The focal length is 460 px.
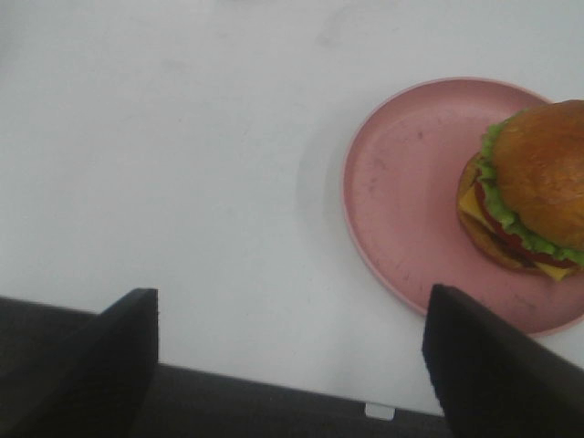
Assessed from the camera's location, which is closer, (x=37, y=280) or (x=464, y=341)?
(x=464, y=341)

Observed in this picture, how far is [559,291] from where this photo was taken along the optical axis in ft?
1.040

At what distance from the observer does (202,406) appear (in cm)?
31.0

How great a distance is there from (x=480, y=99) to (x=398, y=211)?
0.122 metres

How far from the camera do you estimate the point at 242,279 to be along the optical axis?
0.337 metres

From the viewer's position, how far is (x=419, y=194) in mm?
355

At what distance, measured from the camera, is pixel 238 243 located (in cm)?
34.9

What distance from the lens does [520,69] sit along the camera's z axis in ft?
1.356

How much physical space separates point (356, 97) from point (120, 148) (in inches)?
8.14

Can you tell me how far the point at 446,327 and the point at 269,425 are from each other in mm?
237

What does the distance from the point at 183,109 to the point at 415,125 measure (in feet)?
0.653

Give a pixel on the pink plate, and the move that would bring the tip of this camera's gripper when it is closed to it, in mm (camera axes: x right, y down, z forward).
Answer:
[411, 201], offset (93, -31, 233)

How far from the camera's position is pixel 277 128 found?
39.0cm

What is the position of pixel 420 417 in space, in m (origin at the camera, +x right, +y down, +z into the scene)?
(0.085, 0.144, 0.305)

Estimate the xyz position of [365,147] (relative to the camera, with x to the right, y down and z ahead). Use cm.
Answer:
(5.9, -4.3, 36.7)

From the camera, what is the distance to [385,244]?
33.9 cm

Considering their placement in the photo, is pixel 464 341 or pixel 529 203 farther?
pixel 529 203

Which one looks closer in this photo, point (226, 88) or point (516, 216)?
point (516, 216)
